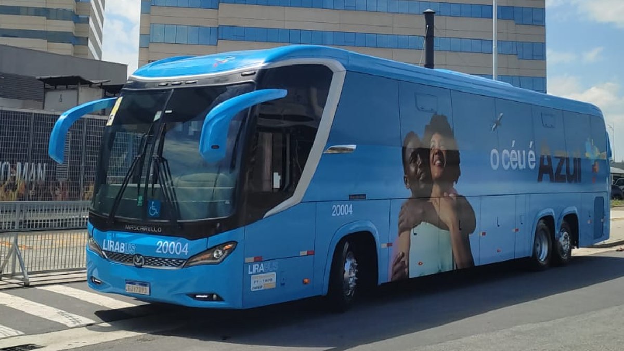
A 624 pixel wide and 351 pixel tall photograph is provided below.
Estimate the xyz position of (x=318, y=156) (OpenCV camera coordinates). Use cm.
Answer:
(9, -25, 852)

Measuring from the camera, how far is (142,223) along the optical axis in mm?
7758

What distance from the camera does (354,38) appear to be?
6475 centimetres

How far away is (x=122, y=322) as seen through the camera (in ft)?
27.5

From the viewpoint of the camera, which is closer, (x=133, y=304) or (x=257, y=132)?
(x=257, y=132)

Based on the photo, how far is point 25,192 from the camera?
19.1m

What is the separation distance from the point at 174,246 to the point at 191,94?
6.14 ft

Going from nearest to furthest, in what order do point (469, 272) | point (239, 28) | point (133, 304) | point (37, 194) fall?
point (133, 304), point (469, 272), point (37, 194), point (239, 28)

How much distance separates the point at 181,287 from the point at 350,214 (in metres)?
2.70

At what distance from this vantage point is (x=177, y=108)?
7941mm

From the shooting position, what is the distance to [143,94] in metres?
8.33

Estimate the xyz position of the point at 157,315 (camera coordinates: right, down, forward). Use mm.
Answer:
(-2113, 1924, 8852)

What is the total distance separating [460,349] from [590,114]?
10.6m

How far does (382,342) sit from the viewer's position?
24.6 feet

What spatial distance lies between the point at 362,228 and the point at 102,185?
3.59 meters

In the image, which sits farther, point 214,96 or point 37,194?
point 37,194

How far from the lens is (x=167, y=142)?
783 centimetres

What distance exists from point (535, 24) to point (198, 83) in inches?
2694

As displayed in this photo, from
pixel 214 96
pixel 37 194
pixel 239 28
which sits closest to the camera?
pixel 214 96

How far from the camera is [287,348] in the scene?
7.21 meters

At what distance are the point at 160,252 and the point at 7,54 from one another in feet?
89.5

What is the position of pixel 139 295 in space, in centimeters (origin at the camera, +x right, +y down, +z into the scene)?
(-205, 143, 770)
